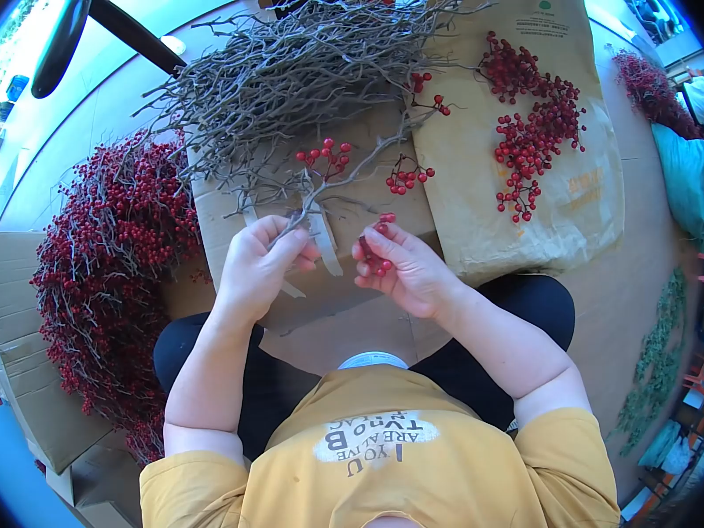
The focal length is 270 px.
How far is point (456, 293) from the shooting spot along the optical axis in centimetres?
27.7

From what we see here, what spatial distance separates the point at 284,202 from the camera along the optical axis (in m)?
0.35

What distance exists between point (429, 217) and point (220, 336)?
29.2cm

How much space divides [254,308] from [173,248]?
21.28 inches

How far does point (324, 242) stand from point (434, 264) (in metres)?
0.14

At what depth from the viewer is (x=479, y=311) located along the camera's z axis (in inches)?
11.03

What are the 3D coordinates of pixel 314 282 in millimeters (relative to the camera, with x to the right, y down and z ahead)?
(-74, 36, 526)

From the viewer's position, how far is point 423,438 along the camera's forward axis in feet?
0.72

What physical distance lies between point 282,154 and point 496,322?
33.4 cm

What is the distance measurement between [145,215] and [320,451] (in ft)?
2.11

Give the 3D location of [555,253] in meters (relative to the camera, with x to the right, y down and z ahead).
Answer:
(0.349, -0.018, 0.367)

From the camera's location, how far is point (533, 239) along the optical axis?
1.169 ft

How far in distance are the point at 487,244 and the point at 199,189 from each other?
0.42 meters

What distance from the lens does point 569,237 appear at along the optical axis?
37.7cm

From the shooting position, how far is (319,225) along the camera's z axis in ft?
1.15

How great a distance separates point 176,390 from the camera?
0.25 metres

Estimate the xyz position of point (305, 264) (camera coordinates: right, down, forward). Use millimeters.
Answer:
(-49, 1, 289)

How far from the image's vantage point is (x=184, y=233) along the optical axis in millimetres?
596
